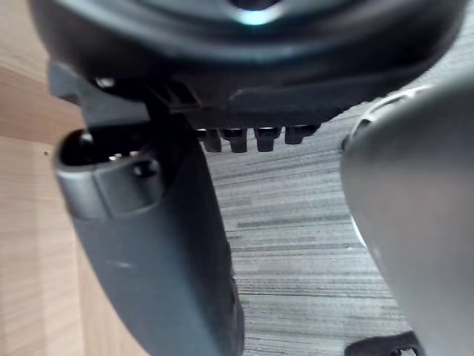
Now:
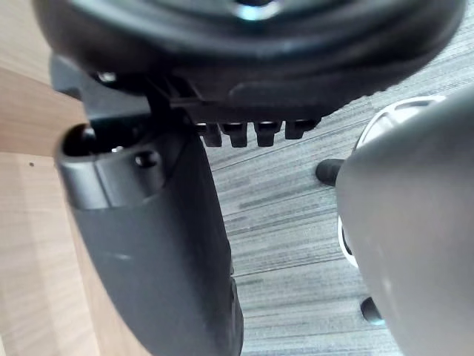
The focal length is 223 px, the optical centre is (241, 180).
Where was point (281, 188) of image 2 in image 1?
[281, 215]
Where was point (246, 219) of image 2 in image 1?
[242, 239]
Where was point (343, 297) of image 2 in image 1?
[325, 334]
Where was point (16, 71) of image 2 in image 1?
[36, 77]
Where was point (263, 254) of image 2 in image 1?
[253, 277]
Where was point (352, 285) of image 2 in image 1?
[336, 325]
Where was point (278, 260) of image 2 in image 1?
[266, 285]
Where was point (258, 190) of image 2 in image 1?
[258, 213]
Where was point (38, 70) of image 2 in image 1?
hidden
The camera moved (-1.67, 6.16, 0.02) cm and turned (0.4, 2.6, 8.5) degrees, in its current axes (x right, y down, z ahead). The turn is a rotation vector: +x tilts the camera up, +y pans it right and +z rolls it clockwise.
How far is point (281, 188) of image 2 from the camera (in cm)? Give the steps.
Match in image 1: (281, 215)
Lens distortion: small
Corrected for the turn = (281, 215) rotated by (-0.4, -2.6, -8.5) degrees = (276, 211)
Parallax in y = 211 − 188 = 23 px
Pixels from centre = 211 − 180 = 31 px
Depth = (focal length × move down − pixels from centre × move ahead) / parallax = (223 × 6.16 − 31 × 0.02) / 23 = (1373.68 − 0.62) / 23 = 1373.06 / 23 = 59.7 cm
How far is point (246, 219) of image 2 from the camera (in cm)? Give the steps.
Match in image 1: (242, 239)
Lens distortion: small
Corrected for the turn = (242, 239) rotated by (-0.4, -2.6, -8.5) degrees = (241, 241)
Parallax in y = 241 − 219 = 22 px
Pixels from centre = 241 − 180 = 61 px
Depth = (focal length × move down − pixels from centre × move ahead) / parallax = (223 × 6.16 − 61 × 0.02) / 22 = (1373.68 − 1.22) / 22 = 1372.46 / 22 = 62.4 cm
